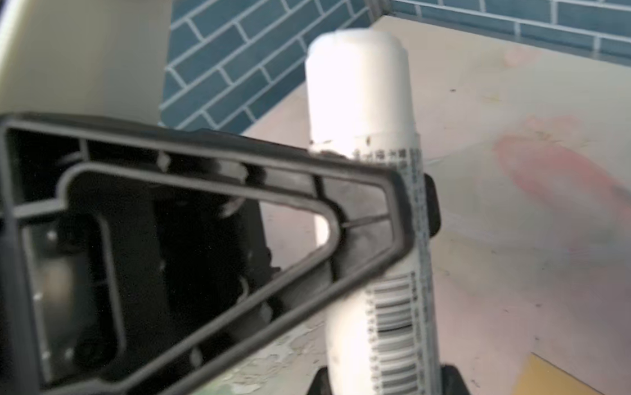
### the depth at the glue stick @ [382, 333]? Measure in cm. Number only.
7.4

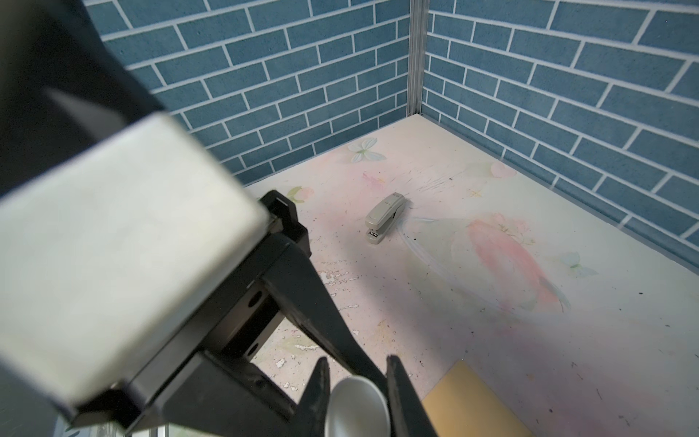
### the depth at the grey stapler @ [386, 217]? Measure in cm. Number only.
43.8

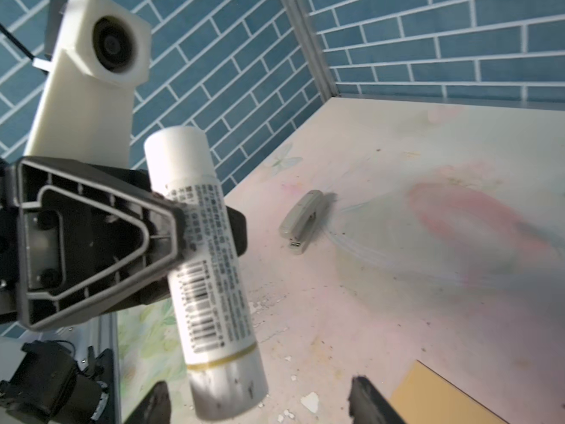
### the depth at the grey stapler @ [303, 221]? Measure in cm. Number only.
45.4

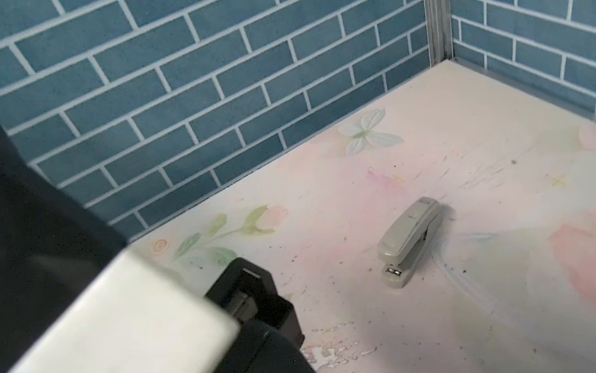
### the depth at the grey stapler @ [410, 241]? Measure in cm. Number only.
44.4

